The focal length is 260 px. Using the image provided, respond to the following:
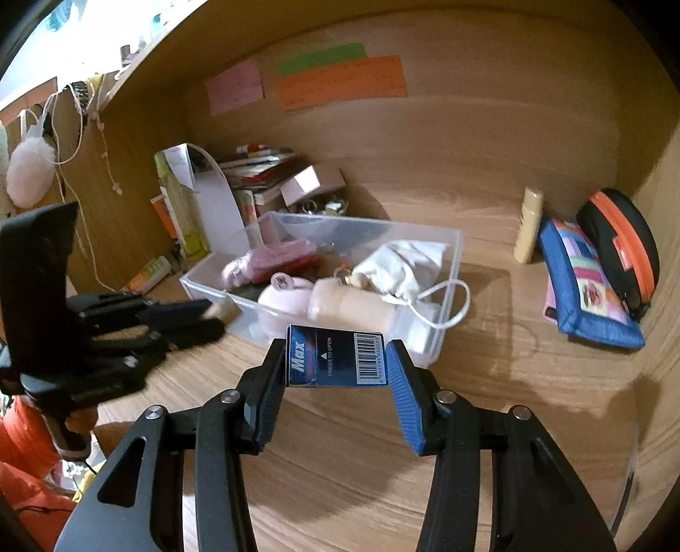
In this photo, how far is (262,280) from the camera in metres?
0.27

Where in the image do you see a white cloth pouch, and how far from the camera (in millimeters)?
(399, 263), 221 millimeters

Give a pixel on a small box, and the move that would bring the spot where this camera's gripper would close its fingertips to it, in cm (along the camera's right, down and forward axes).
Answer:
(310,183), offset (-3.7, -17.5, 22.0)

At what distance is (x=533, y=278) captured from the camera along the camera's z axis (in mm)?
267

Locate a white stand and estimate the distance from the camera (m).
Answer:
(216, 199), 0.373 m

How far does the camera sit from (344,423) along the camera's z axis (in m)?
0.18

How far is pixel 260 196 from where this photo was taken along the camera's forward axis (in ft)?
1.19

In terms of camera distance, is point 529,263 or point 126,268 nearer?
point 529,263

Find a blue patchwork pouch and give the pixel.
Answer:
(586, 288)

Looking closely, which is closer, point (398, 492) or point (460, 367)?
point (398, 492)

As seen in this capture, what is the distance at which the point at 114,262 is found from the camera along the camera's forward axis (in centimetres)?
36.6

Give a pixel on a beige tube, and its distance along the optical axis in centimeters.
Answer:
[527,225], 25.9 centimeters

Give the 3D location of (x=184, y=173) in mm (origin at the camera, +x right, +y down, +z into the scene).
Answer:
(-222, -160, 313)

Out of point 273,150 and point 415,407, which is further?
point 273,150

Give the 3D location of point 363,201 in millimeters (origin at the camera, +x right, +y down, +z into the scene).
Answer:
(44, -131, 408)

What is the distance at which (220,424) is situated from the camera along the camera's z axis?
6.2 cm

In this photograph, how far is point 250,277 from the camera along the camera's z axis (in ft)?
0.86

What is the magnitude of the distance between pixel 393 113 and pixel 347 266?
224mm

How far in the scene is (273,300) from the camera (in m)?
0.23

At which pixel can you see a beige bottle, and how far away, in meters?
(348, 304), 0.202 meters

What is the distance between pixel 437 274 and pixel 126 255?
532 mm

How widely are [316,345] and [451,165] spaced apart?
321 mm

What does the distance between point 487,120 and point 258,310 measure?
345mm
